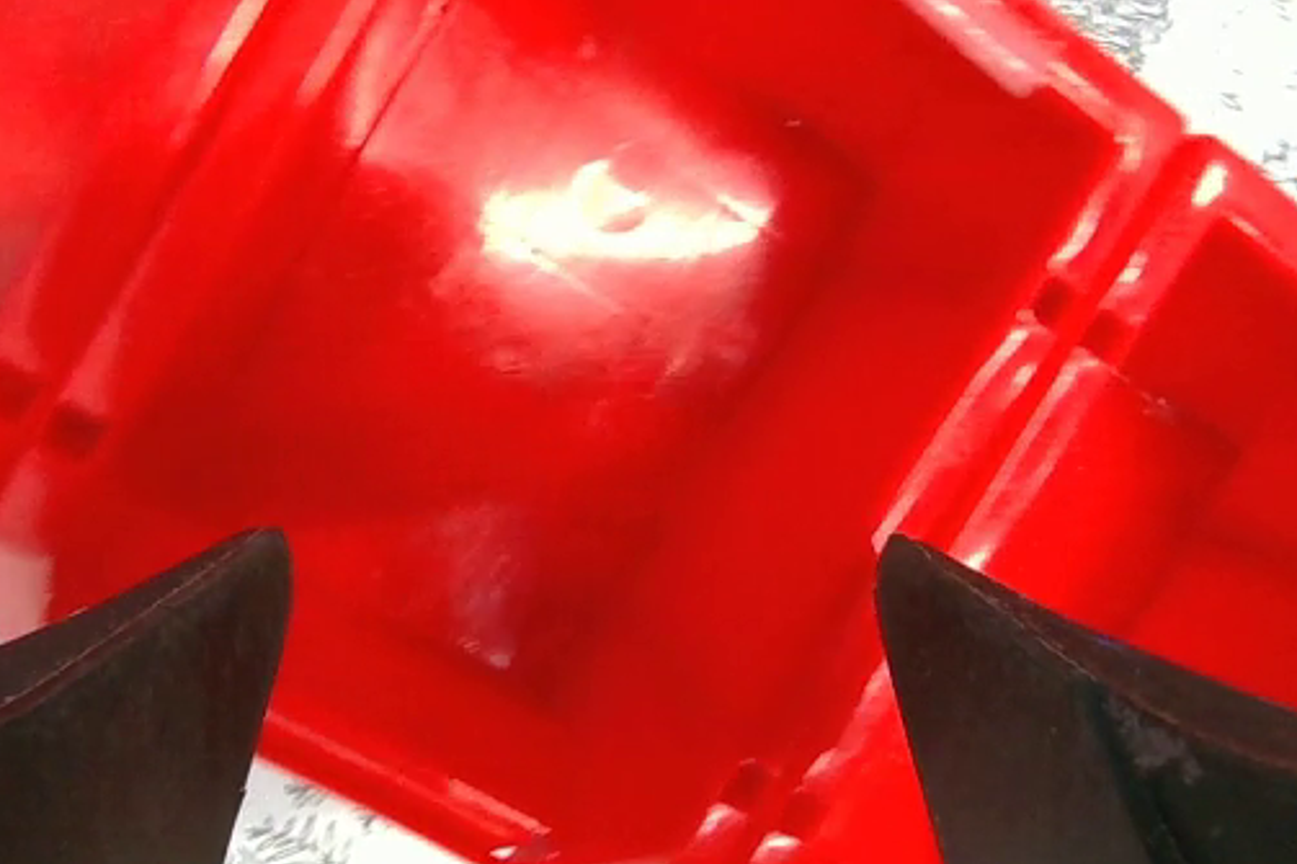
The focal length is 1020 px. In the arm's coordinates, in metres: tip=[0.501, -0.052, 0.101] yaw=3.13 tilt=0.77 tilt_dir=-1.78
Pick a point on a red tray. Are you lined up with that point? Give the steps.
Red tray: at (576, 215)
Where the gripper would land if it went straight down: (523, 475)
Gap right in the image ≈ 0.011 m
Gap up in the image ≈ 0.056 m
Image right, in the arm's axes = (cos(yaw), sin(yaw)) = (cos(3.13), sin(3.13)) = (-1.000, 0.012)
Image up, in the arm's axes = (-sin(yaw), cos(yaw)) = (-0.012, -1.000)
Move = gap right · image right + gap up · image up = 0.011 · (-1.000, 0.012) + 0.056 · (-0.012, -1.000) = (-0.012, -0.056) m
Goal = tip + move = (0.501, -0.052) + (-0.012, -0.056) = (0.489, -0.108) m
Distance to move = √((-0.012)² + (-0.056)²) = 0.057 m
Lined up (within 0.02 m)? 0.057 ≥ 0.02, so no
